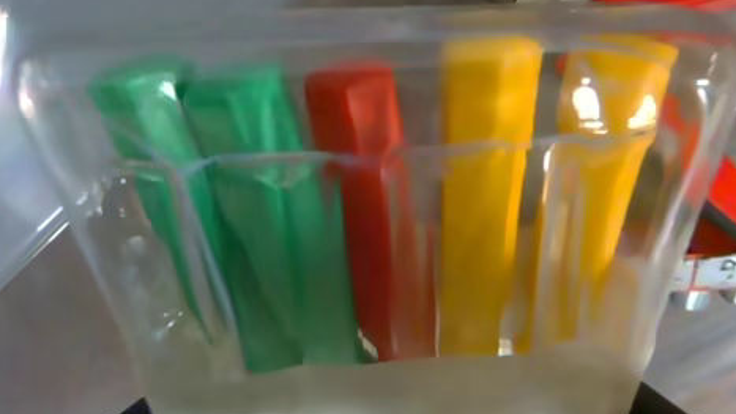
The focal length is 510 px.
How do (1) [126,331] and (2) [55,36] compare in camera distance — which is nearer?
(2) [55,36]

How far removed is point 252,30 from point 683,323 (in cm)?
14.5

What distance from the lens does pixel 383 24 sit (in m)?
0.126

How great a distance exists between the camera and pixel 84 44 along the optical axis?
13.5 centimetres

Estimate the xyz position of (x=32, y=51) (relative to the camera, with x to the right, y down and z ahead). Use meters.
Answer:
(-0.086, -0.040, 0.136)

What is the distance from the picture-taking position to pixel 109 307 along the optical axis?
156 mm

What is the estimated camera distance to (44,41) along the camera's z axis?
0.135 meters

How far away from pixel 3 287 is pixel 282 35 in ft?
0.368

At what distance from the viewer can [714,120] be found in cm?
12.6

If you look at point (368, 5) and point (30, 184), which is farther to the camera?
point (30, 184)

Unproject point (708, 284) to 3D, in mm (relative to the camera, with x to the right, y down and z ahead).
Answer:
(91, 21, 130)

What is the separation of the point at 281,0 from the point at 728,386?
0.171 m

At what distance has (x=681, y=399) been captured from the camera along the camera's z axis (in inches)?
5.95

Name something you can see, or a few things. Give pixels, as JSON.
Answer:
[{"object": "clear plastic case", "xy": [388, 202]}]

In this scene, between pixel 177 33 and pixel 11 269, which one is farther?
pixel 11 269

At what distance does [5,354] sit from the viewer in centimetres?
16.5

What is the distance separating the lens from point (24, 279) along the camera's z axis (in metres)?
0.156

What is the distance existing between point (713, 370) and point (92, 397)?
0.193m
